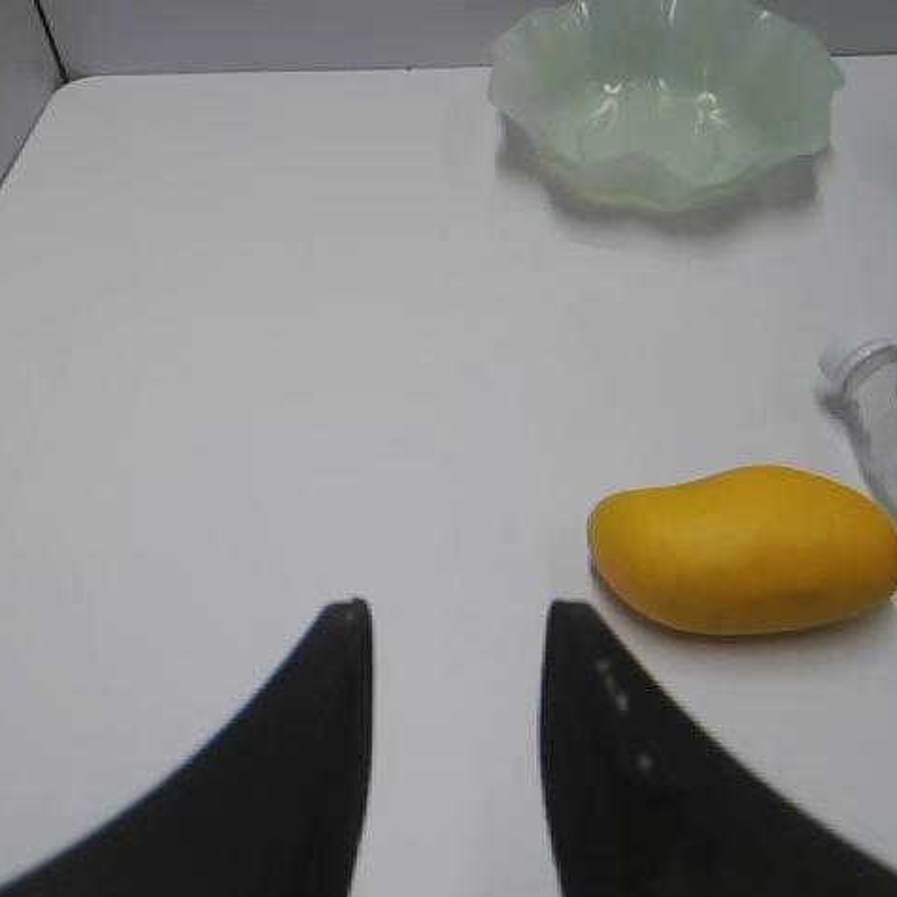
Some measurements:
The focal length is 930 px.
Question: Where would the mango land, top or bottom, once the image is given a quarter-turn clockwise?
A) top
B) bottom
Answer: B

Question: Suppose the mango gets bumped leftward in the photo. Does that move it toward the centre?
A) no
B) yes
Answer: B

